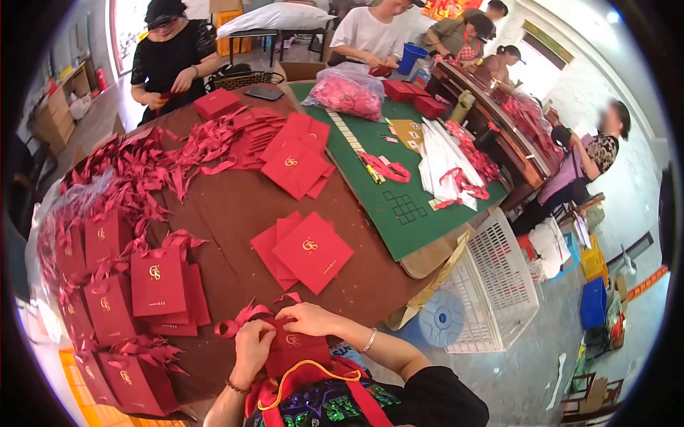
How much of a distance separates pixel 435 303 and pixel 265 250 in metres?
0.706

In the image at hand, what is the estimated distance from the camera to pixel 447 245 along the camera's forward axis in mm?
618

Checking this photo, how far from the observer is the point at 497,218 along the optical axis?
1066mm

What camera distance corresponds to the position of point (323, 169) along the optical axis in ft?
2.030

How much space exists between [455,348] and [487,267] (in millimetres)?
578

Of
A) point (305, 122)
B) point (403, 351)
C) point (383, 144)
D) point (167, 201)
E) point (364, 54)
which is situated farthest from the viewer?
point (364, 54)

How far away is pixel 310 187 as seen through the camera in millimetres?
598

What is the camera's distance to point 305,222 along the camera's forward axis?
1.669ft

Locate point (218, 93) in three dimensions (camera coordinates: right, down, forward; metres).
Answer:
(-0.499, -0.495, 0.675)

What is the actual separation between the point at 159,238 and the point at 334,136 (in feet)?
2.110

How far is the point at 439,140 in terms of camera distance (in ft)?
2.946

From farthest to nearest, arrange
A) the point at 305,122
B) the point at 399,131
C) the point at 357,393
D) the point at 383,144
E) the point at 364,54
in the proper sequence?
1. the point at 364,54
2. the point at 399,131
3. the point at 383,144
4. the point at 305,122
5. the point at 357,393

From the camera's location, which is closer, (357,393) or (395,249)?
(357,393)

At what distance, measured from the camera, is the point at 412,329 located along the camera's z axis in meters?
0.754

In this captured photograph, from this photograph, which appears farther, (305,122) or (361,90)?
(361,90)

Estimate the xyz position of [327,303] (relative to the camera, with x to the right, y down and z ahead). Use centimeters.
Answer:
(-3.4, 19.3, 46.1)

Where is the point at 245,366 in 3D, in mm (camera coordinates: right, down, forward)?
(-164, 256, 280)

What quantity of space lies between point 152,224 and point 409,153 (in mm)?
899

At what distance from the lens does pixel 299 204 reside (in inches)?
22.77

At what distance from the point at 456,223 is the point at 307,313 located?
57.8cm

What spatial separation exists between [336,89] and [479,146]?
883 millimetres

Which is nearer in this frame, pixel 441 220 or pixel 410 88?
pixel 441 220

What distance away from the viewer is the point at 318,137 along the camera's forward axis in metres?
0.648
